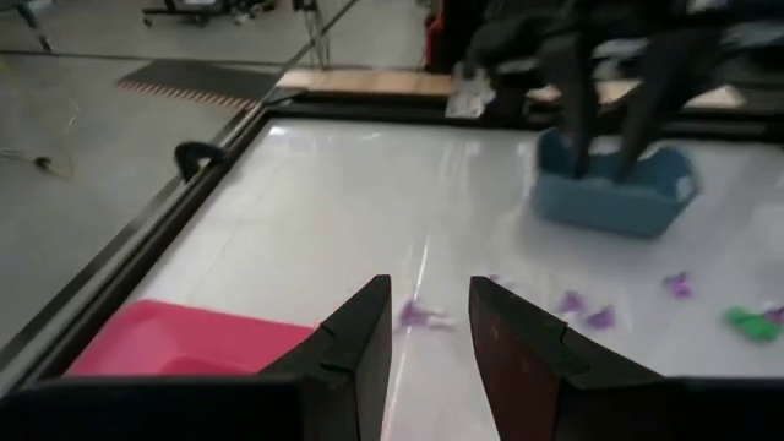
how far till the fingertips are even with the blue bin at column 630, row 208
26.9 centimetres.
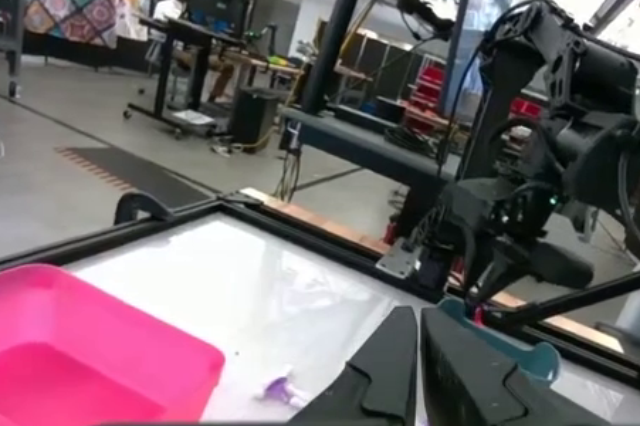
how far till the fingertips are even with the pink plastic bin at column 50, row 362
21.2 centimetres.
